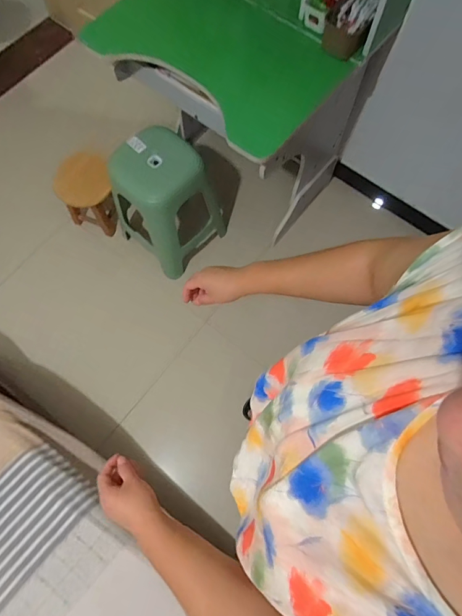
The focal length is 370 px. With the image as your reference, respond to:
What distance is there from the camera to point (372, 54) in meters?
1.055

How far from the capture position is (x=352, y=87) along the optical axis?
1.162 metres

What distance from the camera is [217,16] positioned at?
3.542 feet

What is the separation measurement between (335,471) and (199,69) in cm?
132.2

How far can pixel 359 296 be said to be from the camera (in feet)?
1.711

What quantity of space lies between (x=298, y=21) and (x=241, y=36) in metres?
0.161

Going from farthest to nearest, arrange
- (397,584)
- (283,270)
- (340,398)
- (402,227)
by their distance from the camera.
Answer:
(402,227), (283,270), (340,398), (397,584)

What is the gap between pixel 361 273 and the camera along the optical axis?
0.498 meters

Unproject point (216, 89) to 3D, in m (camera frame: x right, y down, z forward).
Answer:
(-0.048, -0.742, 1.305)

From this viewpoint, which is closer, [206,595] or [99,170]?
[206,595]

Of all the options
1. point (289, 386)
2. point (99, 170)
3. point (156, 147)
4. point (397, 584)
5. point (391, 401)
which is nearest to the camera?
point (397, 584)

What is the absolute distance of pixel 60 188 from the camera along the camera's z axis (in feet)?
4.598

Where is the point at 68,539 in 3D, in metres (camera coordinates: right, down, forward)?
(-0.406, 0.580, 0.927)

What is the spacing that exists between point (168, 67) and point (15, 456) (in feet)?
3.732

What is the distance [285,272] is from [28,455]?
889 mm

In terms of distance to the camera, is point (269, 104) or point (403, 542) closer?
point (403, 542)

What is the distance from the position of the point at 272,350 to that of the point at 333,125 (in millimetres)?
832

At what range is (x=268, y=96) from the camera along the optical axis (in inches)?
50.14

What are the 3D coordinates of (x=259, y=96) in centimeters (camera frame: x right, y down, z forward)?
(9.8, -71.0, 128.5)

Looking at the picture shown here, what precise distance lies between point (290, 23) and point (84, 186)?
0.860m

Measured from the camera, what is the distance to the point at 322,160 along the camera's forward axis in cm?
149.5

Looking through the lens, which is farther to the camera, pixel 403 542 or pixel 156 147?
pixel 156 147

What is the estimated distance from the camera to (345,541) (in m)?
0.255
